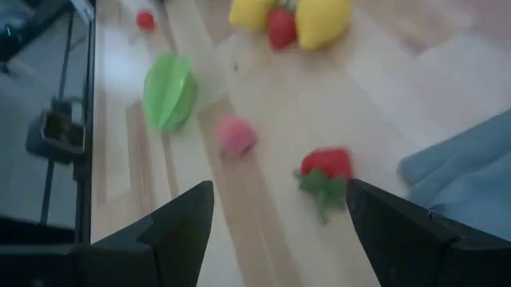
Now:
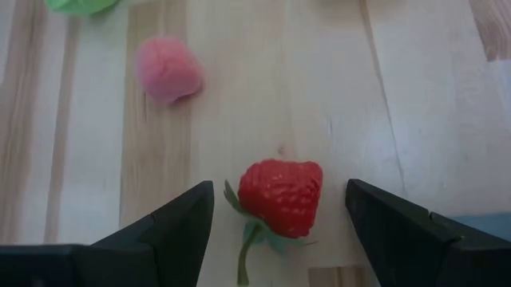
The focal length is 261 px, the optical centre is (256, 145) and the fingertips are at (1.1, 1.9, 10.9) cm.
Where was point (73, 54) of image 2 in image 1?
[169, 153]
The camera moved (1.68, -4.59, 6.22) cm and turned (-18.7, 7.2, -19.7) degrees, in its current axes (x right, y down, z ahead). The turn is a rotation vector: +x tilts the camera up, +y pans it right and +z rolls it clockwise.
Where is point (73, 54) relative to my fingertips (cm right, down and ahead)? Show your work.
Same point in image 1: (169, 153)
Lens distortion: small
Without the rotation = (169, 153) rotated by (18.7, -7.2, 19.7) degrees = (142, 25)
Shift in x = 142 - 73 = 69 px
Pixels from centre = 142 - 256 = -114 px
Depth = (focal length × move right - pixels from centre × move ahead) / shift = (261 × 1.68 - (-114) × 6.22) / 69 = (438.48 - (-709.08)) / 69 = 1147.56 / 69 = 16.6 cm
Right of the camera ≈ -11.8 cm
Down from the camera ≈ -5.9 cm
Offset = (right, down, depth) - fingertips = (-11.8, -5.9, 16.6) - (1.1, 1.9, 10.9) = (-12.9, -7.8, 5.7) cm
Between the fingers? no
